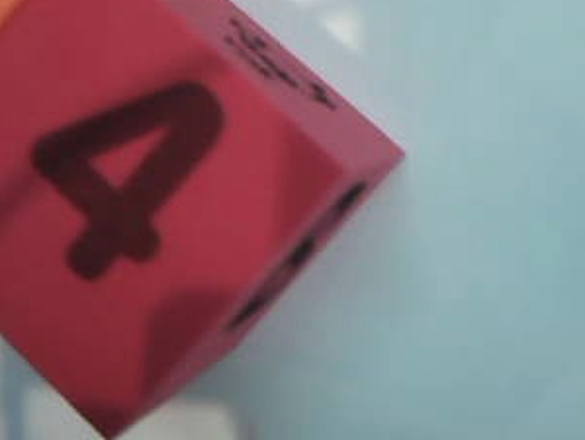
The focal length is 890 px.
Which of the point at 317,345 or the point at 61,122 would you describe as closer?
the point at 61,122

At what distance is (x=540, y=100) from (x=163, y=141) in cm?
7.1

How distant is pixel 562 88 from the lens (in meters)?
0.15

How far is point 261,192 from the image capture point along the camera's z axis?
0.12 meters

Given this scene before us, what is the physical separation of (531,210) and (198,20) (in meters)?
0.07

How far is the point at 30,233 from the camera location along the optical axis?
0.420 ft

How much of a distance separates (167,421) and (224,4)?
0.08 m

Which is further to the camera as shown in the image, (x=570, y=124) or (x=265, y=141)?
(x=570, y=124)

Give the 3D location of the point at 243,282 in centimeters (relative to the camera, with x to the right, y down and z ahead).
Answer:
(-0.6, 0.8, 12.1)

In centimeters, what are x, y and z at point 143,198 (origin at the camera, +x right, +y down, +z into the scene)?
(-2.0, -0.3, 12.3)

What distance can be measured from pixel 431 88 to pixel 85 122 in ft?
0.21

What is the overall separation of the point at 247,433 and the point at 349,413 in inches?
0.81

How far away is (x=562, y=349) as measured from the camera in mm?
159

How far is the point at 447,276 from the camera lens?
0.536 feet

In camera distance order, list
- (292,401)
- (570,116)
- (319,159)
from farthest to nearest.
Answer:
1. (292,401)
2. (570,116)
3. (319,159)

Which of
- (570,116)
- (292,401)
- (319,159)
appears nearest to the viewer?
(319,159)

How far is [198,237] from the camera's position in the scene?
122 millimetres

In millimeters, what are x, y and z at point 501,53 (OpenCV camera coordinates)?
(38, -30, 156)

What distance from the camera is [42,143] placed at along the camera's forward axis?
4.97 inches

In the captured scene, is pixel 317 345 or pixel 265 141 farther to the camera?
pixel 317 345

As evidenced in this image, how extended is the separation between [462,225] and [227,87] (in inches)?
2.42

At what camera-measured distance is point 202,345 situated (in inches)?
5.02

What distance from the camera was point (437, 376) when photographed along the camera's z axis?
6.54 inches
